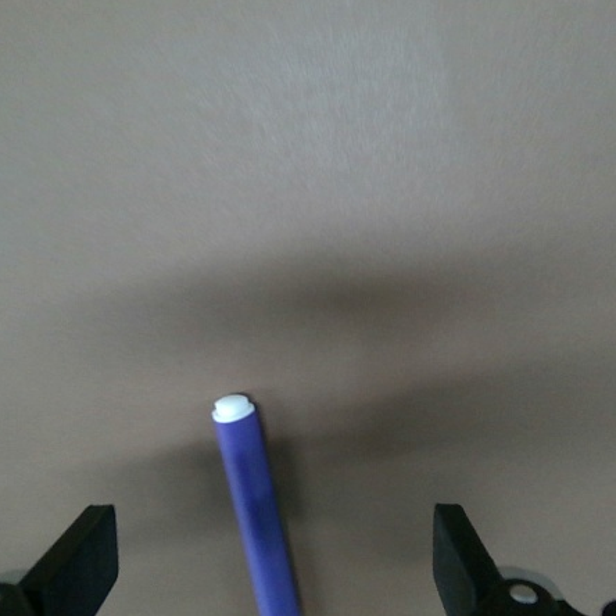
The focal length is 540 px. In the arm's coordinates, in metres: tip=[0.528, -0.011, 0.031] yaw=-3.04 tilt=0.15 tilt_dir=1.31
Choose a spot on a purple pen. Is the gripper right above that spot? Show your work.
Purple pen: pixel (254, 515)
Spot straight below the gripper: (286, 459)
Offset right in the picture ≈ -0.012 m
Offset up in the picture ≈ -0.017 m
Picture right, in the arm's axes = (cos(yaw), sin(yaw)) = (cos(-3.04), sin(-3.04)) = (-0.995, -0.101)
Picture up, in the arm's axes = (-sin(yaw), cos(yaw)) = (0.101, -0.995)
Move = offset right × picture right + offset up × picture up = -0.012 × (-0.995, -0.101) + (-0.017) × (0.101, -0.995) = (0.010, 0.018) m
New position = tip + move = (0.528, -0.011) + (0.010, 0.018) = (0.538, 0.007) m
Distance to move = √(0.010² + 0.018²) = 0.021 m
Lined up (within 0.02 m)? 0.021 ≥ 0.02, so no
